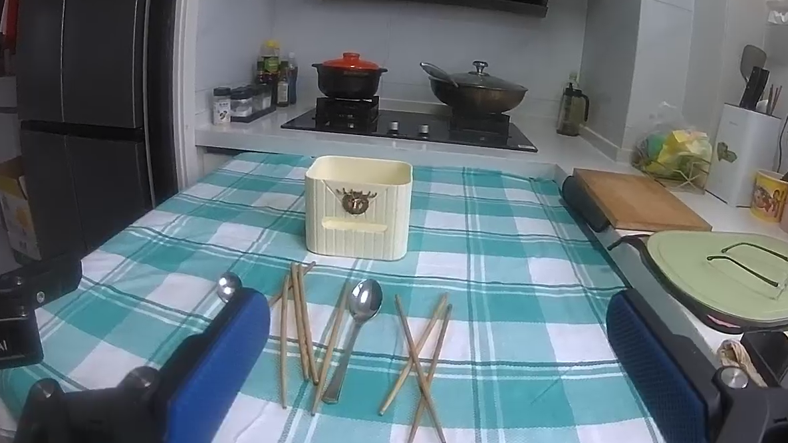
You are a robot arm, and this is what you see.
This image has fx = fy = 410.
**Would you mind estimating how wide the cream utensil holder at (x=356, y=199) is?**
Approx. 15.9 cm

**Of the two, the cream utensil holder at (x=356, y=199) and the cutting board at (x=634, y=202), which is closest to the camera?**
The cream utensil holder

